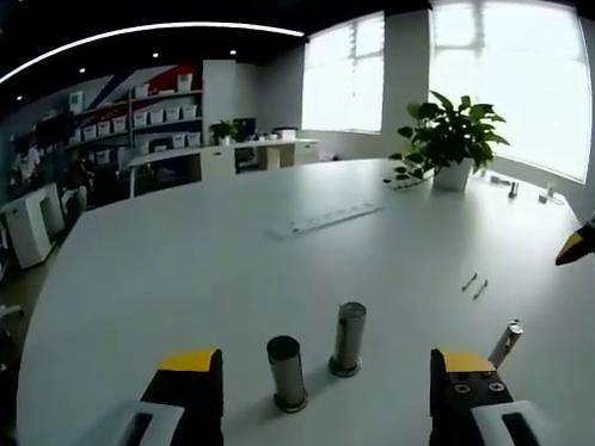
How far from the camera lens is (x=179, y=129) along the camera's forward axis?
14.864ft

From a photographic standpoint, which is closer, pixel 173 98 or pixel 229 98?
pixel 173 98

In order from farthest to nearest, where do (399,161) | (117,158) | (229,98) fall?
1. (229,98)
2. (117,158)
3. (399,161)

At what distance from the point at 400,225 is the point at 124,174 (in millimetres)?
4564

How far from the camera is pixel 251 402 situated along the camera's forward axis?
0.151 m

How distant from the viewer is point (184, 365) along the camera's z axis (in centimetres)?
8.5

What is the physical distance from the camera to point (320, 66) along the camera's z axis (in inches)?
142.93

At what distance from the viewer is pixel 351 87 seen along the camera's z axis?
10.593 ft

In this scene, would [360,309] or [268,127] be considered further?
[268,127]

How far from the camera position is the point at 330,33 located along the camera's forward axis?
3262 mm

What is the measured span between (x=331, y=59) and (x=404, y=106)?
1706mm

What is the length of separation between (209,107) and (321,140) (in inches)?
106.84

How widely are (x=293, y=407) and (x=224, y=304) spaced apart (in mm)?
147

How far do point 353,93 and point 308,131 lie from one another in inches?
43.07

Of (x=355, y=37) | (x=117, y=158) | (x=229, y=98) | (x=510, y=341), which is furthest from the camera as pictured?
(x=229, y=98)

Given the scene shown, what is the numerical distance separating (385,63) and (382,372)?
3289mm

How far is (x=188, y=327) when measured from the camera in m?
0.225

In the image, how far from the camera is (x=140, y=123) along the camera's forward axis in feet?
12.949

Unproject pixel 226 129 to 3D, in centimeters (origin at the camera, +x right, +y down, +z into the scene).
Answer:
(-94.6, -123.6, 308.8)

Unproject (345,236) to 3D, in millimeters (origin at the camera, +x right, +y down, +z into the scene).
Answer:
(81, 23, 421)

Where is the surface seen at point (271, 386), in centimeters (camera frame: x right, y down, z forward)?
(-2.3, 12.6, 16.5)

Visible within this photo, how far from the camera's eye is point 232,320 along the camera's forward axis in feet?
0.784

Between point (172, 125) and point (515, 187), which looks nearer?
point (515, 187)
